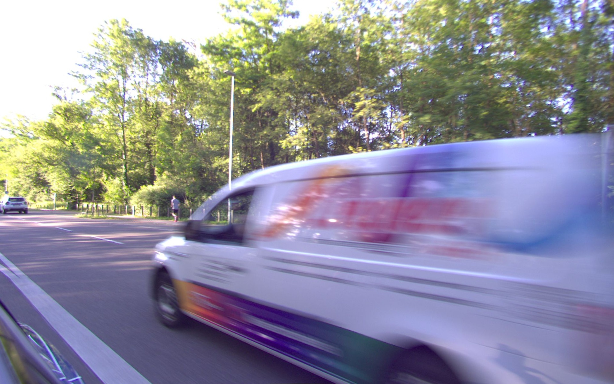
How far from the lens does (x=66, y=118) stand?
4000 cm

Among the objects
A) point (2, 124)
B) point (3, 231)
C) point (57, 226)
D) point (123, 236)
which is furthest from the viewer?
point (2, 124)

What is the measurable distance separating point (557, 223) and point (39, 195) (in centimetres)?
8019

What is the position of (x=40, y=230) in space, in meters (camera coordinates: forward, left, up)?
(15.29, 12.57, -1.85)

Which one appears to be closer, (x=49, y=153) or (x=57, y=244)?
(x=57, y=244)

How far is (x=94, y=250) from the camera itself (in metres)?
9.34

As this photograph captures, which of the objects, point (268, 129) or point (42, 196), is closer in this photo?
point (268, 129)

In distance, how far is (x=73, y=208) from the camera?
133 ft

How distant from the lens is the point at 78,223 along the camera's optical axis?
1967 cm

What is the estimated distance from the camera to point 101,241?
1128 centimetres

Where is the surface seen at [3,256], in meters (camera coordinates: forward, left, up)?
(8.47, 7.94, -1.68)

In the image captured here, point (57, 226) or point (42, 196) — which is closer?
point (57, 226)

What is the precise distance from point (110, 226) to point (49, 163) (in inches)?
1124

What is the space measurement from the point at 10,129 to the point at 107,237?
6836cm

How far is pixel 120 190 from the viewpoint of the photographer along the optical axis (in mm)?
33943

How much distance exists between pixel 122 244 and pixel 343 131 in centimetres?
2154

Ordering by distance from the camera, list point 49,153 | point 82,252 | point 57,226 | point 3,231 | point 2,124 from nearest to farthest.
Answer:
point 82,252
point 3,231
point 57,226
point 49,153
point 2,124

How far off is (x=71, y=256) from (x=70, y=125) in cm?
3996

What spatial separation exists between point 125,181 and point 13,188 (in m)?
50.5

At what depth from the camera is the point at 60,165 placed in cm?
3773

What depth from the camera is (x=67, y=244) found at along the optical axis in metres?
10.8

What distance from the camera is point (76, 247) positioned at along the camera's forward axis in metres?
10.00

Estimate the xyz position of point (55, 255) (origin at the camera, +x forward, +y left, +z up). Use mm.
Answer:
(8379, 6492, -1658)
